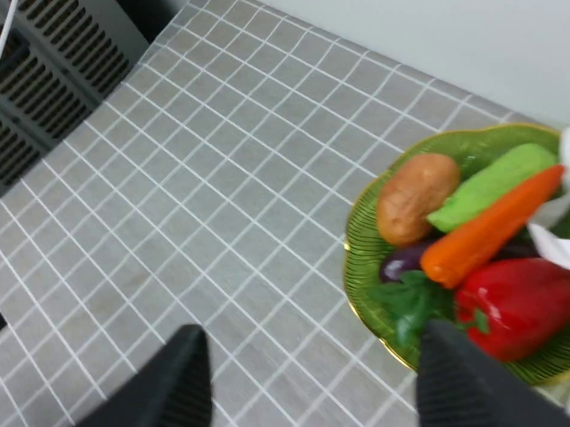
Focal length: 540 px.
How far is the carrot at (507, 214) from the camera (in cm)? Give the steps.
Real span ≈ 14.7 cm
Edge pixels: (428, 277), (563, 171)
Span in the image = √((563 − 428)² + (277 − 171)²) = 172 px
Depth = focal length × real span / span in the image = 540 × 14.7 / 172 = 46.2 cm
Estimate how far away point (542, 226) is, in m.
0.447
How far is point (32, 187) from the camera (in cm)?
71.5
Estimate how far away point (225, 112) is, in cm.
67.0
